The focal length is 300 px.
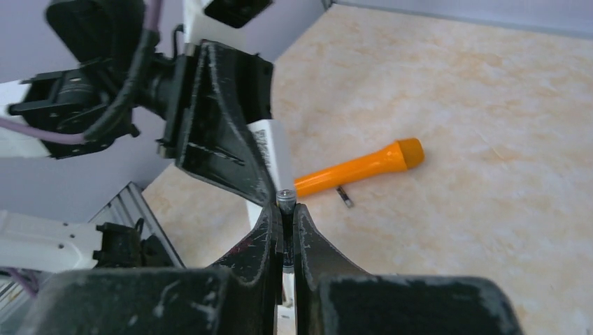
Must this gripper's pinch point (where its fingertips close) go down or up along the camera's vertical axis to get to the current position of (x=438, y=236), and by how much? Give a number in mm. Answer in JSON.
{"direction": "down", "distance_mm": 69}

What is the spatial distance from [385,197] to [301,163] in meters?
0.17

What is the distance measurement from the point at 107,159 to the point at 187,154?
1.911ft

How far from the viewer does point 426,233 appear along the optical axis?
1.337 ft

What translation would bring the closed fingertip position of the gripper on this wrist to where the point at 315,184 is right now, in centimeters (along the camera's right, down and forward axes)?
(3.4, 0.4, 34.4)

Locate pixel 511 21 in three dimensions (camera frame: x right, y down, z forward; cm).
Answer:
(39.3, -27.1, 54.6)

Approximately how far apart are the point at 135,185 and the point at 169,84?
59.4cm

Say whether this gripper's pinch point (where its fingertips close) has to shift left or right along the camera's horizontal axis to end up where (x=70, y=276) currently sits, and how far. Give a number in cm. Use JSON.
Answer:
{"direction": "left", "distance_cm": 2.2}

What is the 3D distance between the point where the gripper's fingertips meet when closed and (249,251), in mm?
62

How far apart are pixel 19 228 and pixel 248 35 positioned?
619 millimetres

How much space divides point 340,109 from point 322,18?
1.159 feet

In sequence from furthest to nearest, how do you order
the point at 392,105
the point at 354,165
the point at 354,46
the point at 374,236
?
the point at 354,46, the point at 392,105, the point at 354,165, the point at 374,236

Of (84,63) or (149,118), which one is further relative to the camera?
(149,118)

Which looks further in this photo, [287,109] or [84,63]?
[287,109]

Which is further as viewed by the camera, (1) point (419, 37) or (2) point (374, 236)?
(1) point (419, 37)

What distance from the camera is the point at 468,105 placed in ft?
1.60

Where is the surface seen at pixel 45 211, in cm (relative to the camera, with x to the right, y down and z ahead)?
(-55.2, 9.2, 65.6)

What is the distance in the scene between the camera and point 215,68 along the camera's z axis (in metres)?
0.21

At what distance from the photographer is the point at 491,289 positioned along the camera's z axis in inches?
1.30

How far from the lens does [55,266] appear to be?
39.2 centimetres

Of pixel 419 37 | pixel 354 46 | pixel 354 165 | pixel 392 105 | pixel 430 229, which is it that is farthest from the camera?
pixel 354 46

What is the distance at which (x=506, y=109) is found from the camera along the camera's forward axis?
457 mm

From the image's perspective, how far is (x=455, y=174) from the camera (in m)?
0.43

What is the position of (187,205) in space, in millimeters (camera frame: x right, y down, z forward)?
(-226, 75, 626)

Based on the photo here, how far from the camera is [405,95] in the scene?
1.807 feet

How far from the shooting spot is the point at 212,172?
233mm

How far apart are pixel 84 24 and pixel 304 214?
230mm
